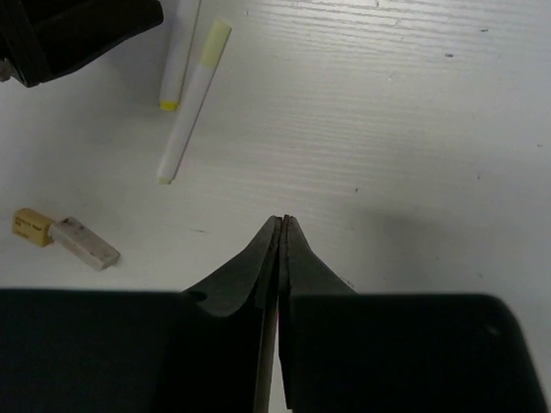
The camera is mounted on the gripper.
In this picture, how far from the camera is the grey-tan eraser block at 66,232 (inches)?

Around 12.2 inches.

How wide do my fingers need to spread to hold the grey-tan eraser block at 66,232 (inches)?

I'd estimate 0.9 inches.

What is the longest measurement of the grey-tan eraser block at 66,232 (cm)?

My estimate is 5.7 centimeters.

